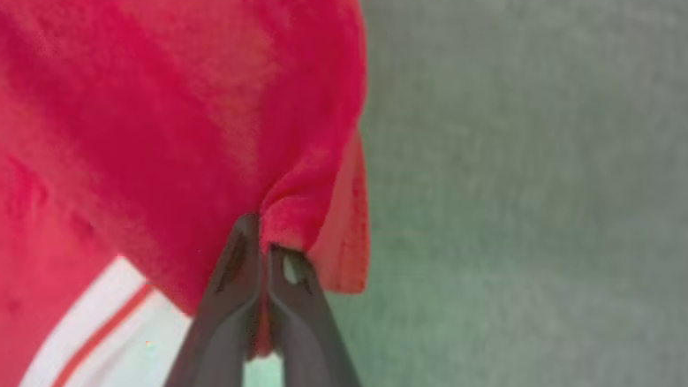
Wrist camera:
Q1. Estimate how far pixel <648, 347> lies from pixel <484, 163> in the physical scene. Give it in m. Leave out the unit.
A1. 0.079

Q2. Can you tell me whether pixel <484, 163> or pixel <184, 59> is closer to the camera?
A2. pixel <184, 59>

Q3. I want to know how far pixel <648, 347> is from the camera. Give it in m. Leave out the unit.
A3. 0.155

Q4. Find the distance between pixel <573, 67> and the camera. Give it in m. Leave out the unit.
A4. 0.131

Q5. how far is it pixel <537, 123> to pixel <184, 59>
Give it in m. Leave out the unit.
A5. 0.100

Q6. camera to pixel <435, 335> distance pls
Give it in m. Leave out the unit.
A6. 0.144

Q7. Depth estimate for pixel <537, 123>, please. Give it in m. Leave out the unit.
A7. 0.133

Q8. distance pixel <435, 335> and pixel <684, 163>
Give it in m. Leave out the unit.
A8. 0.086

